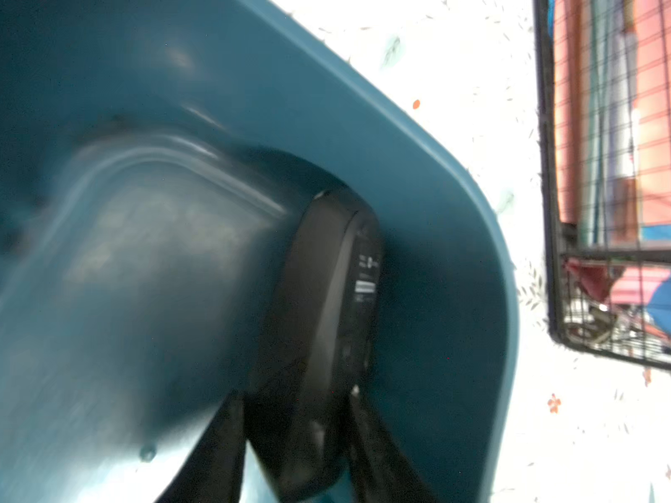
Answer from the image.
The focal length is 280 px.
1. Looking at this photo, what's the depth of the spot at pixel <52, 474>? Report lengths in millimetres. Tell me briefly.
The z-distance from the camera to the spot at pixel <52, 474> is 82 mm.
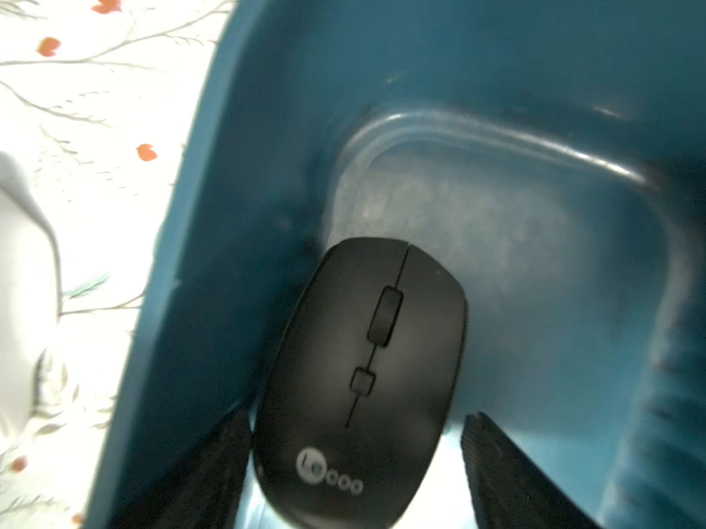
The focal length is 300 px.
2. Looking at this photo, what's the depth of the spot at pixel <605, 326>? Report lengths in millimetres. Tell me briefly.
The z-distance from the camera to the spot at pixel <605, 326> is 107 mm.
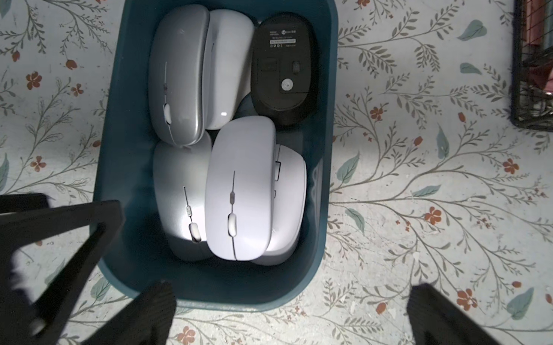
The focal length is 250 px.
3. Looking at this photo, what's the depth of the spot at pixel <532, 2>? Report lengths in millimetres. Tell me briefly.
The z-distance from the camera to the spot at pixel <532, 2> is 222 mm.
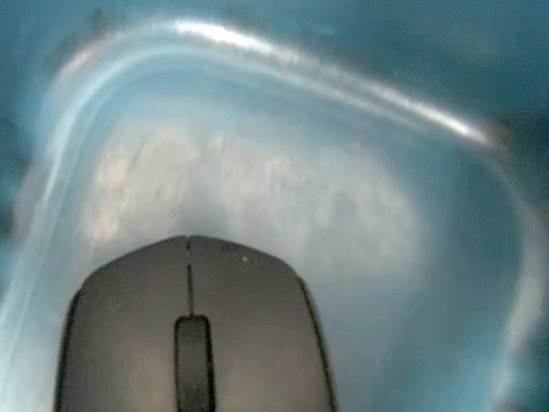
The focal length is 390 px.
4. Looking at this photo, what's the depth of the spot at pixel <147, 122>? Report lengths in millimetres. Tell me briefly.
The z-distance from the camera to the spot at pixel <147, 122> is 97 mm.
